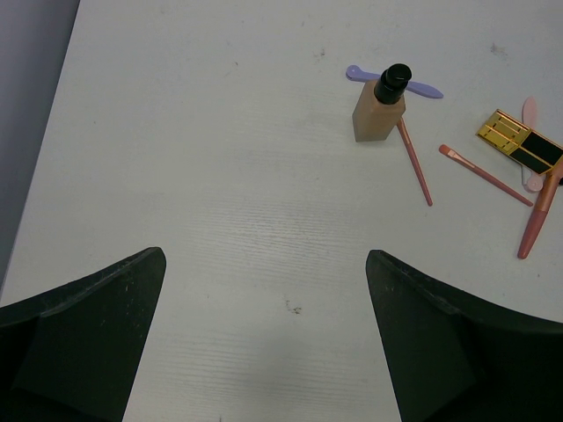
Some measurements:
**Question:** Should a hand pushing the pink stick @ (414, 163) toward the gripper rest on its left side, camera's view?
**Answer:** no

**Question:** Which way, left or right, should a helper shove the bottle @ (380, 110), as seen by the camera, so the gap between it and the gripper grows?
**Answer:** right

